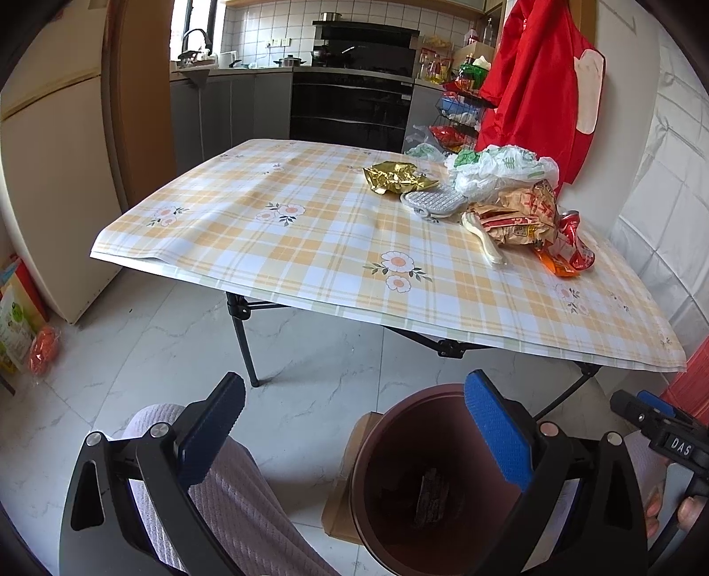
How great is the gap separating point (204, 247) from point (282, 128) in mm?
2042

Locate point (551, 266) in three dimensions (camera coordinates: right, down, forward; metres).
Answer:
(0.316, -0.044, 0.348)

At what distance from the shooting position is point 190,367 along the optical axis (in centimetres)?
67.2

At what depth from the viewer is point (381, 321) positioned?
251 millimetres

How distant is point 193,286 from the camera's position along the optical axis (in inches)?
35.26

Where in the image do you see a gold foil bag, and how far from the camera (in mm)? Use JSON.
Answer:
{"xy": [395, 177], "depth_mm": 466}

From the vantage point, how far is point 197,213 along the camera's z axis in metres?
0.343

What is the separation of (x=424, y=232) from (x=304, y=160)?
345mm

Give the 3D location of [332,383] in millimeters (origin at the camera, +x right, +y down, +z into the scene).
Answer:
(-56, 243, 716)

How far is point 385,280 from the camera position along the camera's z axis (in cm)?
28.2

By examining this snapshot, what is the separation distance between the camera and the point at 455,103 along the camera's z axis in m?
1.130

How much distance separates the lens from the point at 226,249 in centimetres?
29.1

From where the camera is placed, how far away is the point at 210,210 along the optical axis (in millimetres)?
348

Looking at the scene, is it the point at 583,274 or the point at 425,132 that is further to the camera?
the point at 425,132

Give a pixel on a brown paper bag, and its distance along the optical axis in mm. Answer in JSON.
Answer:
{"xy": [527, 213], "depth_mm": 332}

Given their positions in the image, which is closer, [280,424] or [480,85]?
[280,424]

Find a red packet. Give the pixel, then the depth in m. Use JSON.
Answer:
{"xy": [572, 244], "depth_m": 0.330}

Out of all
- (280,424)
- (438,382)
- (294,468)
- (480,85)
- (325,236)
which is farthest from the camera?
(480,85)

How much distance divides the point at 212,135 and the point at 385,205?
1589 millimetres

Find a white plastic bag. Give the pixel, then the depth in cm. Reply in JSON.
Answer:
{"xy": [501, 169], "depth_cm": 35.3}

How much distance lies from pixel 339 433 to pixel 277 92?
7.281 feet
